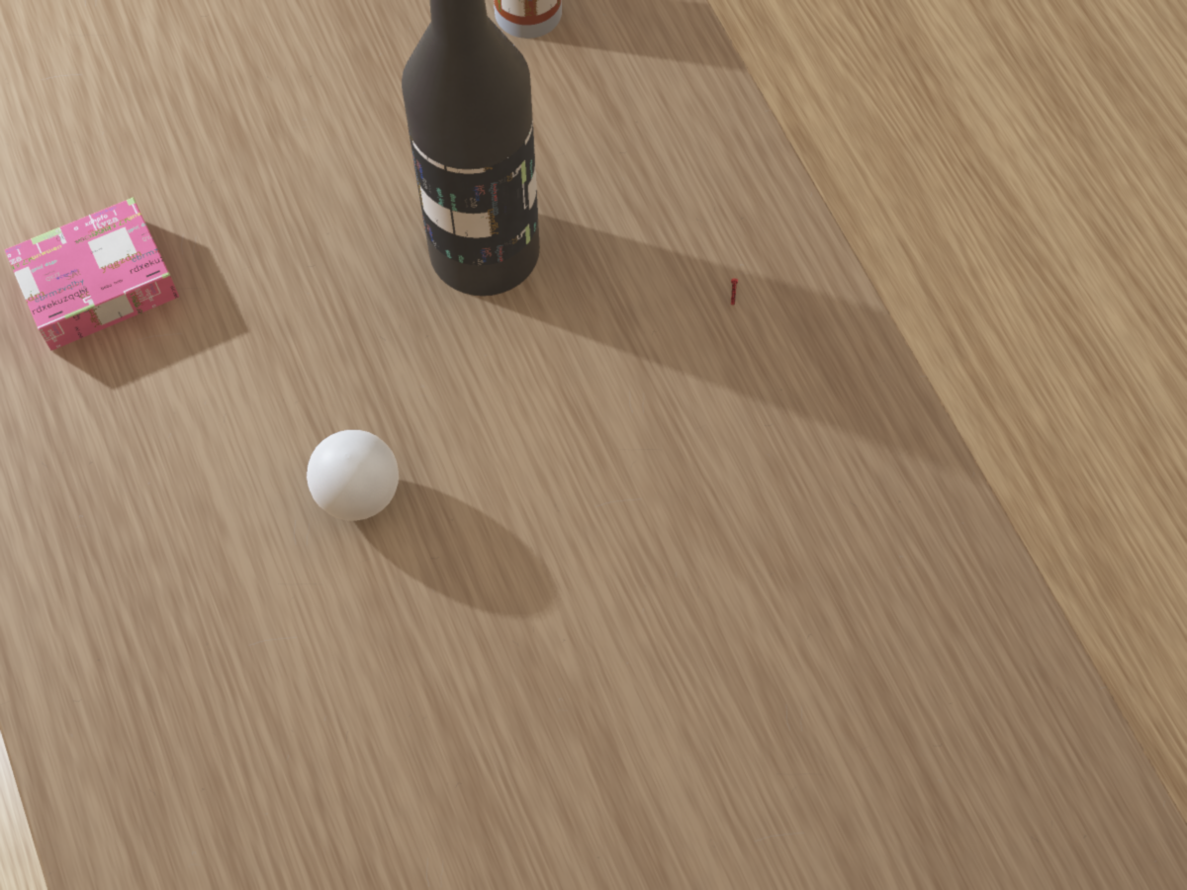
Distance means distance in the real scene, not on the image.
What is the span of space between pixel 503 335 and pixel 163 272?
0.748ft

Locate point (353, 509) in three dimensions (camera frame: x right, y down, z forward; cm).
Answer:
(-14.7, 4.0, 107.2)

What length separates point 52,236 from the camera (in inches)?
45.83

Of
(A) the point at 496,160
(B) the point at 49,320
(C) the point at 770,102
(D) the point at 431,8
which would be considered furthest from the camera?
(C) the point at 770,102

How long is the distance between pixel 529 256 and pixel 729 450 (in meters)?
0.188

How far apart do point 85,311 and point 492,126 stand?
31.8cm

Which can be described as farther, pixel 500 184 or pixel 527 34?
pixel 527 34

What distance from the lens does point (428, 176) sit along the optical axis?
106.7cm

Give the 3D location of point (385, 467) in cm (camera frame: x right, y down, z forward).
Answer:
(-12.8, 1.4, 107.4)

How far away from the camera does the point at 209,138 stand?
4.047ft

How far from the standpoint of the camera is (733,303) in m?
1.172

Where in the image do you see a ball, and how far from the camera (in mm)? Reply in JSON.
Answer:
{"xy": [352, 475], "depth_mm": 1063}

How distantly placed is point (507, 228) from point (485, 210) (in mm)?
33

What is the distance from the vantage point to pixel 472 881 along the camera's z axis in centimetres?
101.2

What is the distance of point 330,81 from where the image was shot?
1255mm

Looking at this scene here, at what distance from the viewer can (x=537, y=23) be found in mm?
1257

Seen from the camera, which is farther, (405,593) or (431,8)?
(405,593)

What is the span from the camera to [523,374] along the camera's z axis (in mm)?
1153
